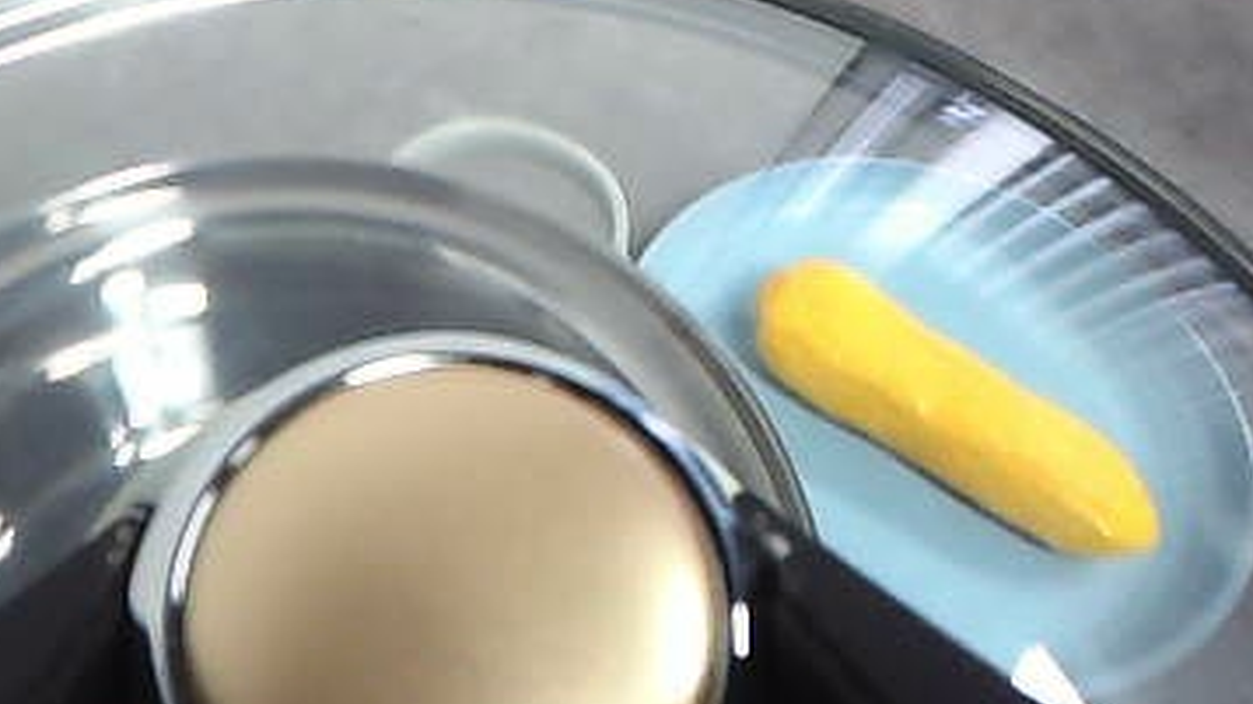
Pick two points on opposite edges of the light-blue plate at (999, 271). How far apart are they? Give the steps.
Actual size ≈ 19.8 cm
Edge pixels: (825, 158), (1164, 668)
Apparent size = √((1164 − 825)² + (668 − 158)²) = 612 px
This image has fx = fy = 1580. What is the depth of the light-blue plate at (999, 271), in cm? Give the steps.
Distance from the camera = focal length × actual size / apparent size = 1580 × 19.8 / 612 = 51.1 cm
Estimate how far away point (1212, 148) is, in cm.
59.0
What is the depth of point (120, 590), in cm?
11.2
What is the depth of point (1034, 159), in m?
0.214
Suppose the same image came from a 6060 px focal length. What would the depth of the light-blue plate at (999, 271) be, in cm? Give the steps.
Distance from the camera = focal length × actual size / apparent size = 6060 × 19.8 / 612 = 196.1 cm
